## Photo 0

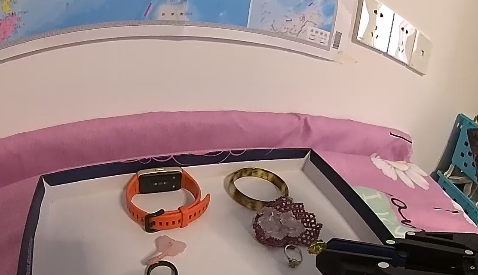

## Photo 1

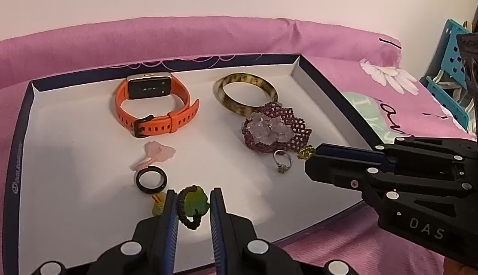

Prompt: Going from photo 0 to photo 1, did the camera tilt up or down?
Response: down

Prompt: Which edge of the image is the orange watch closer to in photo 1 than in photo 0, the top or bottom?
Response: top

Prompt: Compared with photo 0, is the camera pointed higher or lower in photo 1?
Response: lower

